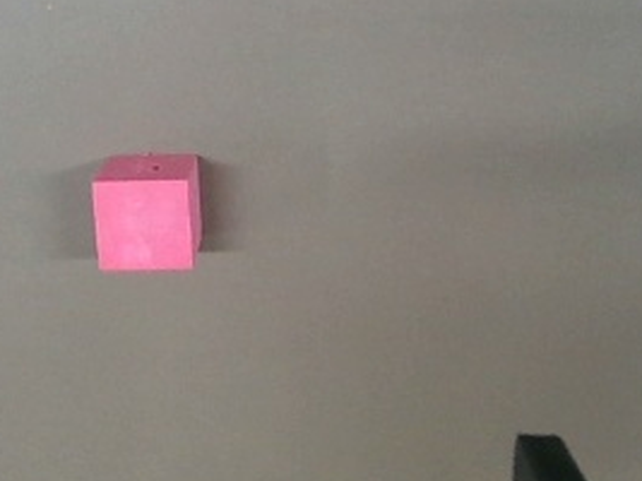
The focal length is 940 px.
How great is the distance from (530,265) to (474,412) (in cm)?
11.8

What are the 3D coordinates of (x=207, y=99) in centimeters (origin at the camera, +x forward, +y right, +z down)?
(61.4, -7.6, -9.4)

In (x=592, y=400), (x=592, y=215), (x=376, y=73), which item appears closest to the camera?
(x=376, y=73)

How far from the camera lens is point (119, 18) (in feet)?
1.948

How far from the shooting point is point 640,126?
63.2cm

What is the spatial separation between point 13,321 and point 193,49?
0.233 meters

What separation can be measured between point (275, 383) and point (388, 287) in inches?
4.27

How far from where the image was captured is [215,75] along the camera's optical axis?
23.97 inches

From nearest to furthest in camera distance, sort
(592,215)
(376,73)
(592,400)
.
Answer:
(376,73), (592,215), (592,400)

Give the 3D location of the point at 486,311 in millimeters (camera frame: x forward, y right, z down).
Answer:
(673, 117, 49)

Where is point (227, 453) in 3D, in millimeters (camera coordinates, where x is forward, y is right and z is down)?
(703, -69, 154)

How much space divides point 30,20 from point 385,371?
0.347 m

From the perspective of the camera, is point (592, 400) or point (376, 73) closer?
point (376, 73)

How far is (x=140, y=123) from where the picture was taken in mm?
618

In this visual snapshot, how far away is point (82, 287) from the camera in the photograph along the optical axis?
2.151 ft

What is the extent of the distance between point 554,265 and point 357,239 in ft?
0.460

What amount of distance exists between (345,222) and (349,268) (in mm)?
34

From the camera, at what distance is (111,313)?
663 millimetres

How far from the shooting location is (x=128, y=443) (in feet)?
2.289

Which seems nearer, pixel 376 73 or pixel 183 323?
pixel 376 73

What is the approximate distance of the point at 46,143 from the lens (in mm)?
620

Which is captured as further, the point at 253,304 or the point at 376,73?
the point at 253,304

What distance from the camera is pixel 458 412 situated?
27.51 inches
